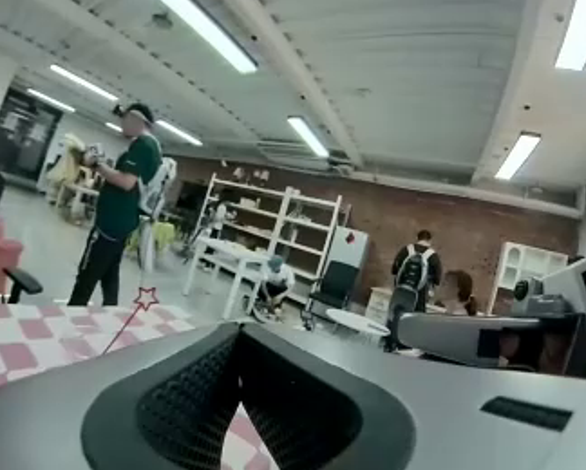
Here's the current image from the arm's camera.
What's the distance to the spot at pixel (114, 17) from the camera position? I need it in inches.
82.0 inches

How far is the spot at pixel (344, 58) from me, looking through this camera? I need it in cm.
237.1 centimetres

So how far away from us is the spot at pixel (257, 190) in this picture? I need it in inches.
211.7 inches

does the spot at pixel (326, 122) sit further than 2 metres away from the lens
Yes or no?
Yes

